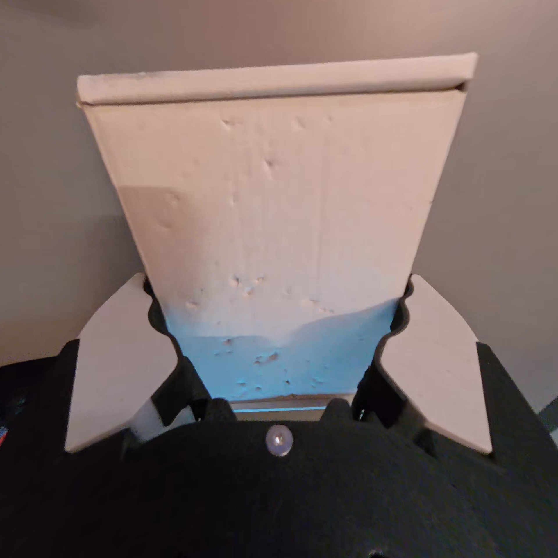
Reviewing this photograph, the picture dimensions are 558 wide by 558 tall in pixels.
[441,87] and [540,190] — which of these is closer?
[441,87]

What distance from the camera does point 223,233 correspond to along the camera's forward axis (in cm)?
8.3

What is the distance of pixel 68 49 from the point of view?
0.309ft

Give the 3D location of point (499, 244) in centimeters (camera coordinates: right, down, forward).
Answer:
(14.1, -2.2, 14.9)

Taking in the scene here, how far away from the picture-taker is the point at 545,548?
0.04 metres

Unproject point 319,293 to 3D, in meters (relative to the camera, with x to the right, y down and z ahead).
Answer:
(0.017, 0.006, 0.098)

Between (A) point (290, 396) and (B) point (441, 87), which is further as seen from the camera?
(A) point (290, 396)

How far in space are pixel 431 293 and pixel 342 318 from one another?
0.127 ft

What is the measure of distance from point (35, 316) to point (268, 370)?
0.17m

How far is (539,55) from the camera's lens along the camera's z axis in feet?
0.33

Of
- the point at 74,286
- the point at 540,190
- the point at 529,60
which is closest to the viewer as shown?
the point at 529,60

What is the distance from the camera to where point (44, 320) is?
16.8 centimetres

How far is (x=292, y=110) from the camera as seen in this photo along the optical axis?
6.4 cm

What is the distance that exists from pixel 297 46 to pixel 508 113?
0.10m

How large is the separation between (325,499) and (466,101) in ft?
0.52

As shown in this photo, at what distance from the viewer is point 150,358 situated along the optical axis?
0.07 meters

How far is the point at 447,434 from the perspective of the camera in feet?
0.18
